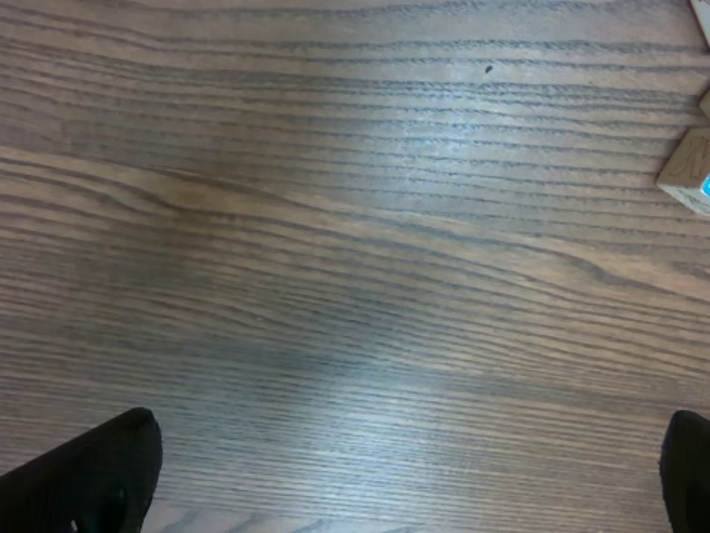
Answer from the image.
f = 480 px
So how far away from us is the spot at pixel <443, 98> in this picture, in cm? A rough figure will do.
20 centimetres
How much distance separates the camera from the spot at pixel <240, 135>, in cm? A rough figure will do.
20 centimetres
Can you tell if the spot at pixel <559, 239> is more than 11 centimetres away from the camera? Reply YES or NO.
YES
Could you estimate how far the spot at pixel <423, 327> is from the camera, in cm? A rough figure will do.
22 centimetres
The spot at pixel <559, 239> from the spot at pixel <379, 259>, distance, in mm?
85 millimetres
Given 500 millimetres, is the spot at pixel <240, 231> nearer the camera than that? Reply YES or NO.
YES
